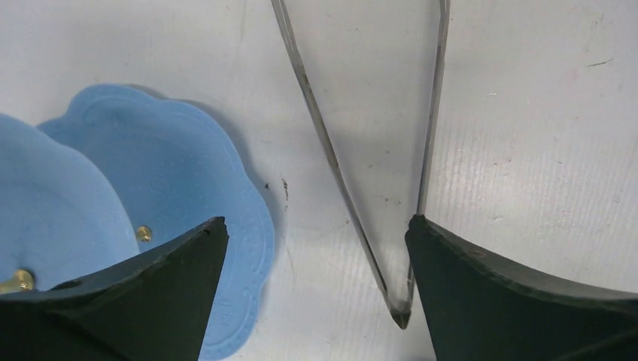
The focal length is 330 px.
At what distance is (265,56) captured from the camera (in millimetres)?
255

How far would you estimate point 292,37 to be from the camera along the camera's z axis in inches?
9.79

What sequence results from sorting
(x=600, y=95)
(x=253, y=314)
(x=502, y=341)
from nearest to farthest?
(x=502, y=341), (x=600, y=95), (x=253, y=314)

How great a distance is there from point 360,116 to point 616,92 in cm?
16.6

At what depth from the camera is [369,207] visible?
25.4cm

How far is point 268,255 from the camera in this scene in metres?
0.26

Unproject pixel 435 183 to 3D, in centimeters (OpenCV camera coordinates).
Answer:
(8.6, 0.0, 24.0)

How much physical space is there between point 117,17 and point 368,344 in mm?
353

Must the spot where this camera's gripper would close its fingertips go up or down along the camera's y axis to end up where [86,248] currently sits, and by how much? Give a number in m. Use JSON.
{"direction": "down", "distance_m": 0.021}

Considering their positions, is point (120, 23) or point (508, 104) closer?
point (508, 104)

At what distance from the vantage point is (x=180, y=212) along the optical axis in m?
0.29

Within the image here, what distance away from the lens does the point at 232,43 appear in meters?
0.26

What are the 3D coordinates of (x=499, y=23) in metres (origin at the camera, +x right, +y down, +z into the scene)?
(0.121, -0.108, 0.217)

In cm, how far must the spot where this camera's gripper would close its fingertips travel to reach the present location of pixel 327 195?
11.1

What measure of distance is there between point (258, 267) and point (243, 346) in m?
0.09

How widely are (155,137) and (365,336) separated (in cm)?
24.5

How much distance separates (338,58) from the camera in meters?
0.24

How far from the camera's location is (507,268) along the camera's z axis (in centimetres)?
8.7

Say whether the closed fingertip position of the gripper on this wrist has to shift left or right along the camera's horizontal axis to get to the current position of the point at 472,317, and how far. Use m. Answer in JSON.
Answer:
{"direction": "right", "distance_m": 0.043}

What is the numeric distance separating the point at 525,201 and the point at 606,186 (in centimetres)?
4.9

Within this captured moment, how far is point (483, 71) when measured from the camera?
0.731 feet

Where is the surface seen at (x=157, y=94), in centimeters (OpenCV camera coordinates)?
(-14.1, -7.7, 28.1)

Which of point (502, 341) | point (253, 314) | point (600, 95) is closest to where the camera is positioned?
point (502, 341)

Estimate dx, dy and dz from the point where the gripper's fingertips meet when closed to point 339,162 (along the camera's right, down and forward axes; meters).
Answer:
(0.017, -0.034, 0.105)

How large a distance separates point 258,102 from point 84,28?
0.588 ft

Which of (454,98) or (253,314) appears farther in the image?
(253,314)

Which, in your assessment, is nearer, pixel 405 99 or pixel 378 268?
pixel 405 99
